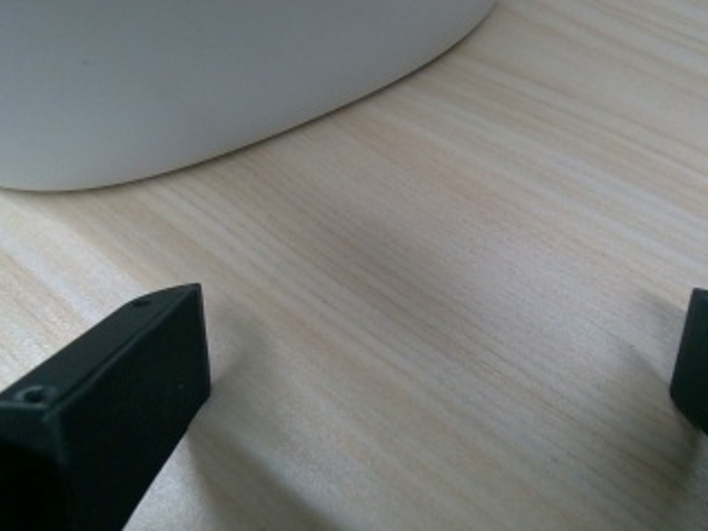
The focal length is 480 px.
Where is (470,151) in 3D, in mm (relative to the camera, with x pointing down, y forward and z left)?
(-31, 127, -31)

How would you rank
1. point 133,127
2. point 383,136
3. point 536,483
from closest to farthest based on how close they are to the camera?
point 536,483, point 133,127, point 383,136

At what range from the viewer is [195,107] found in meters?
0.11

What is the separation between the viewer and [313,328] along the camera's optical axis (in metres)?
0.11

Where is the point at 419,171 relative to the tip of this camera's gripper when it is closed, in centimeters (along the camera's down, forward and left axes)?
(-3.3, 1.4, 0.0)

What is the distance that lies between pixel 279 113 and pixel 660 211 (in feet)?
0.33

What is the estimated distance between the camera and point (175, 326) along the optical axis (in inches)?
3.04

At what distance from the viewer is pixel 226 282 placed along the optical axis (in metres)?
0.12

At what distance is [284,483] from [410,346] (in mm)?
37

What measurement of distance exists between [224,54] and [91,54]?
2.5 cm

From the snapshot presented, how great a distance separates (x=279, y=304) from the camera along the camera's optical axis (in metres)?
0.11

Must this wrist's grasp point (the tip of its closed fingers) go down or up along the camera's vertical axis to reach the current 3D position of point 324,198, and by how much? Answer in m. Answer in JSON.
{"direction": "up", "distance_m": 0.026}

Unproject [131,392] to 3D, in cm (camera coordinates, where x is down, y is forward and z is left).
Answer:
(1.7, 6.6, 2.9)

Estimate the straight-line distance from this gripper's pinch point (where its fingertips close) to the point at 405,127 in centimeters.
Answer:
5.1

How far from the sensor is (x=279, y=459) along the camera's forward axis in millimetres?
96

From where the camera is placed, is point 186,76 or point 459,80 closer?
point 186,76

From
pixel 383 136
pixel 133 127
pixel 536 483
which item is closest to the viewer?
pixel 536 483

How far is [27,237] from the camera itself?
0.410 ft

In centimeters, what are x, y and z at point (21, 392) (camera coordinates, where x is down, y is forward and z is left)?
(1.4, 5.5, 3.7)

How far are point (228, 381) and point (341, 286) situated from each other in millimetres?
32

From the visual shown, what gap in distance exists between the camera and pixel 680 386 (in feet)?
0.28

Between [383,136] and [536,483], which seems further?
[383,136]

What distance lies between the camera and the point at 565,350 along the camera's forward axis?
0.10 metres

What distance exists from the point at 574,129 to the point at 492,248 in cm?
4.5

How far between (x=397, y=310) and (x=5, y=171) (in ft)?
0.32

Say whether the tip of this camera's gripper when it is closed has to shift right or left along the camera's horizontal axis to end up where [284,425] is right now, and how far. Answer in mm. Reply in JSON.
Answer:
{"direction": "left", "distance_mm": 32}

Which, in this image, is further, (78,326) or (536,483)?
(78,326)
